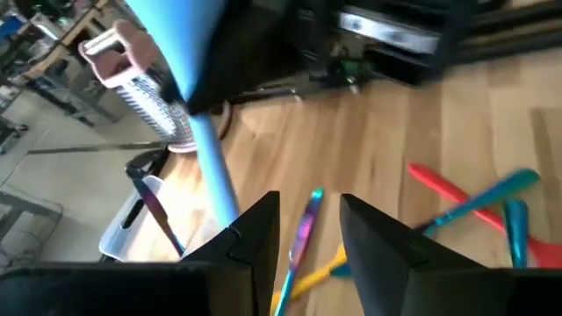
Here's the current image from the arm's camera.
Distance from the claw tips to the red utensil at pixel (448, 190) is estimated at 26.5 centimetres.
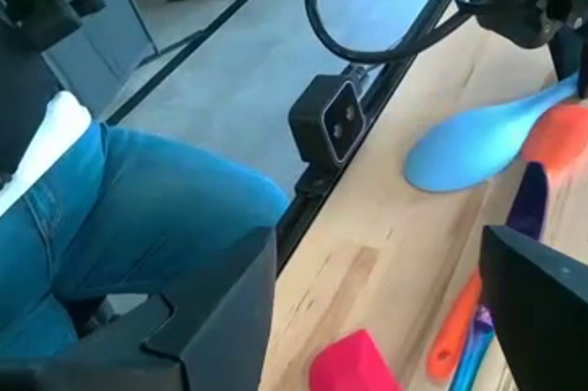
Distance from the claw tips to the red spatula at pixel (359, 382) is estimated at 16.5 centimetres.
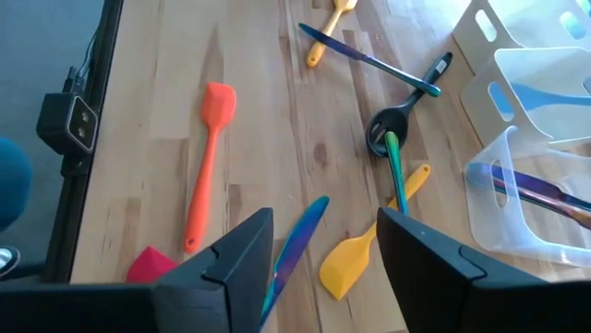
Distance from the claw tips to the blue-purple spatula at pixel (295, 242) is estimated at 21.7 centimetres.
